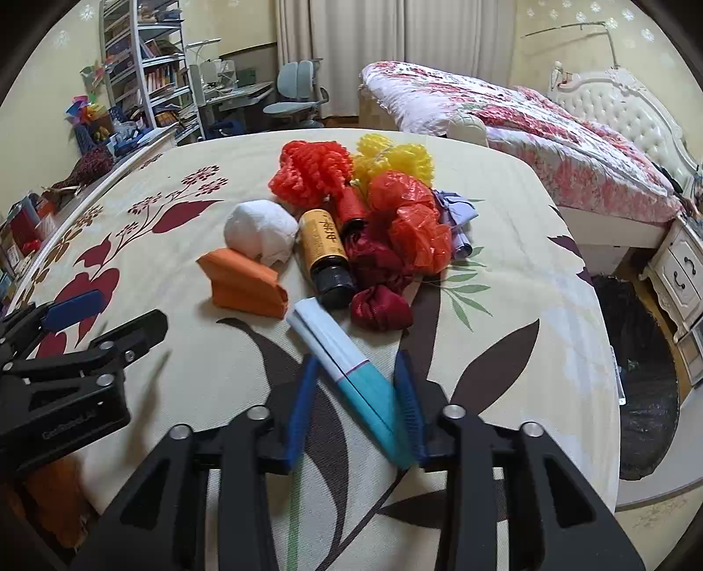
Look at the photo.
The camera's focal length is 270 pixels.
Could you tell me how far apart the bottle at (323,248) and the surface at (132,265) really are?
a: 57.3 centimetres
b: 18.6 centimetres
c: 32.6 centimetres

b

Is the surface at (489,180) nearer to the point the photo was taken from than the white-and-teal carton at (352,374)?
a: No
b: Yes

a

In three-dimensional space, how far apart are the white-and-teal carton at (352,374) and the surface at (489,180)?
a: 26.2 centimetres
b: 15.8 centimetres
c: 9.5 centimetres

a

the camera and the surface at (180,231) more than 30 centimetres apart?
a: No
b: Yes

a

What's the range from the camera to the bottle at (323,248)?
a: 23.7 centimetres
b: 14.5 centimetres

b

Is the surface at (389,321) farther from the camera than the surface at (132,265)?
a: No
b: Yes

a

What's the depth to the surface at (323,482)?
a: 4.7 centimetres
b: 1.2 centimetres
c: 2.4 centimetres
d: 9.2 centimetres

d

i need the depth for the surface at (402,228)
a: 25.1 centimetres
b: 13.6 centimetres

b

